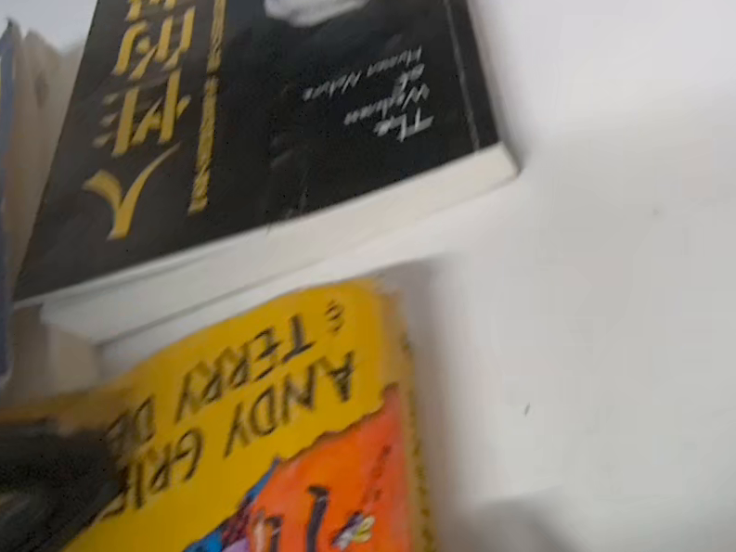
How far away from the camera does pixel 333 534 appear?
13.2 centimetres

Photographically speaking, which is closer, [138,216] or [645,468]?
[645,468]

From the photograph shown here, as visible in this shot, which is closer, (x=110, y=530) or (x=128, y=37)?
(x=110, y=530)

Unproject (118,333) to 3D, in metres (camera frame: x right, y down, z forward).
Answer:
(-0.072, 0.017, 0.223)

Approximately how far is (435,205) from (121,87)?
13.6cm

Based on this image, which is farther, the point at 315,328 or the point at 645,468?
the point at 315,328

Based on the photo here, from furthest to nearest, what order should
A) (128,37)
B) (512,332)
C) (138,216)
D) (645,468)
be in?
(128,37), (138,216), (512,332), (645,468)

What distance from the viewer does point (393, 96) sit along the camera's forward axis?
0.187m

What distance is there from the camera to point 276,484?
145 mm

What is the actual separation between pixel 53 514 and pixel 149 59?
0.152m

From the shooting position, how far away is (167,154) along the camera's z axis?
8.74 inches

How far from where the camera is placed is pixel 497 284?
0.154 meters

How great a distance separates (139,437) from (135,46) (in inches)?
5.89

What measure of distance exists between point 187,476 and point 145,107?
12.9cm

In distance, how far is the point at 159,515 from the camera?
0.523 feet

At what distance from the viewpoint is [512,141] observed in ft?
0.567

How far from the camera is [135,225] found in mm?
211

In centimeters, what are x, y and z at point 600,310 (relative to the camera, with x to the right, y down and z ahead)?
(5.2, 0.7, 13.3)

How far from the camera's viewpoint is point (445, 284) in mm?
164

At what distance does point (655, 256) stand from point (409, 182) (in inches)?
2.59

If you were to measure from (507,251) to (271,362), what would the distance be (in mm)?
62

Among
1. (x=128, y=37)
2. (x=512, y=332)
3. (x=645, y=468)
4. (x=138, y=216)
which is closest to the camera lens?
(x=645, y=468)

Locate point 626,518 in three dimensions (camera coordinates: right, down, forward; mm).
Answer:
(51, 46, 115)
